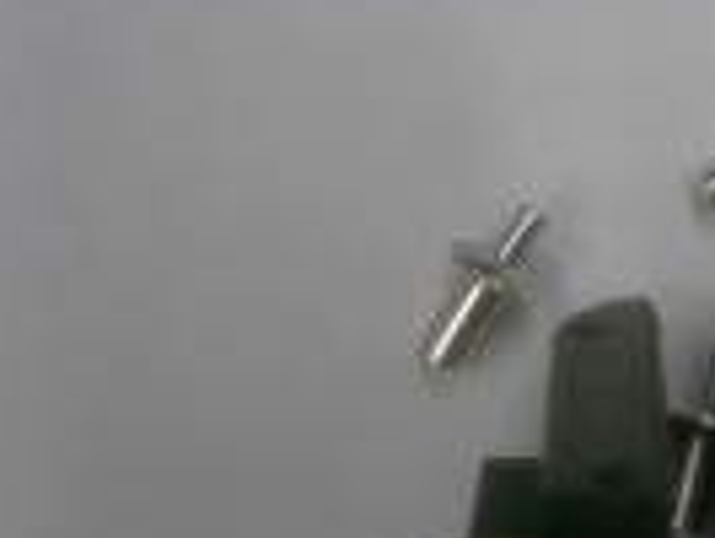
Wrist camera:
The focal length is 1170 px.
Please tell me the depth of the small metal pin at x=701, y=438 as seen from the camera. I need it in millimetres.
89 millimetres
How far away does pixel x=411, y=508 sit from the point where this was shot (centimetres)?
11 centimetres
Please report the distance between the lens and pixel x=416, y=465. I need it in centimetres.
11 centimetres
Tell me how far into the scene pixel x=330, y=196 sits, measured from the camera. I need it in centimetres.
12 centimetres
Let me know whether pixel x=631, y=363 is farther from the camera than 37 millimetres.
yes
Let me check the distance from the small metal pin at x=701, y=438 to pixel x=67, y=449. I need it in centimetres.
6 centimetres
